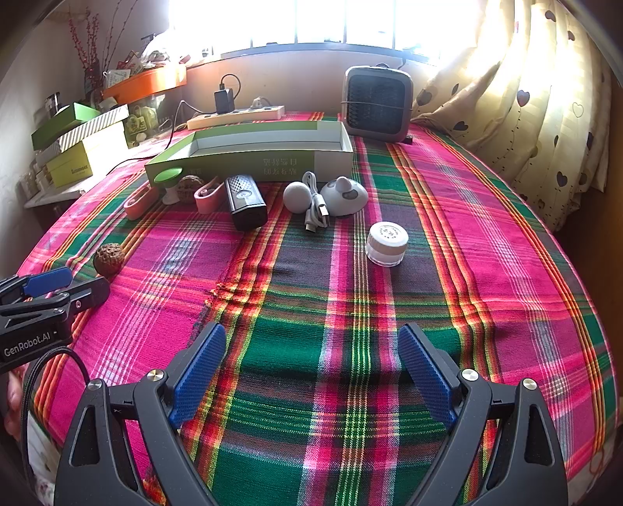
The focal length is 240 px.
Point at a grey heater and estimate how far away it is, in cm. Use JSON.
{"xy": [377, 103], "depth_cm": 31.3}
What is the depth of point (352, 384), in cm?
10.0
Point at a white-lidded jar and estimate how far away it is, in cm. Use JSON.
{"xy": [387, 243], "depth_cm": 14.3}
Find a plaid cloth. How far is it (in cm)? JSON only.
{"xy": [467, 234], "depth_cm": 18.2}
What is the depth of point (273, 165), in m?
0.22
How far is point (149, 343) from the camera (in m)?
0.11
